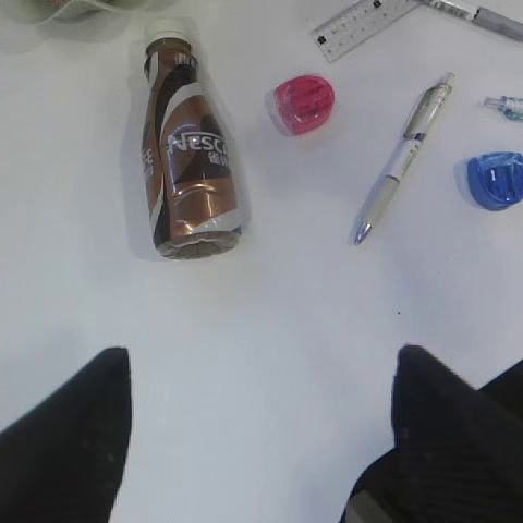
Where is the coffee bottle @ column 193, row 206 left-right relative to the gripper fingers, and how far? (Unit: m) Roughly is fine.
Left: 0.04 m.
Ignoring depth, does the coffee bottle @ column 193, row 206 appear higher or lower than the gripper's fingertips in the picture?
Higher.
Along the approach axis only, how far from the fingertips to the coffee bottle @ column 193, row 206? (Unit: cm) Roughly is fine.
21 cm.
